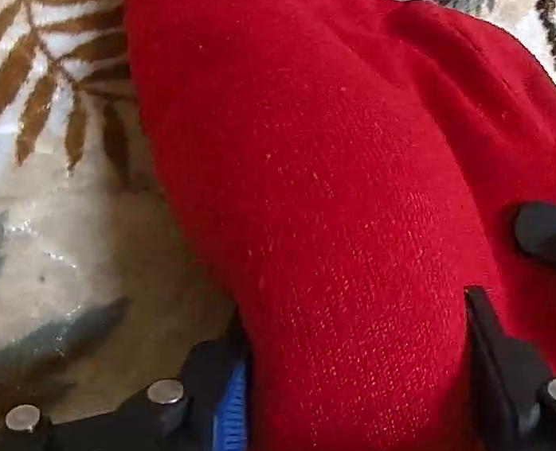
the spot at pixel [229, 425] distance from lens = 0.082 m.
distance camera to the spot at pixel [265, 135] = 0.109 m.
folded red knit garment visible = True.
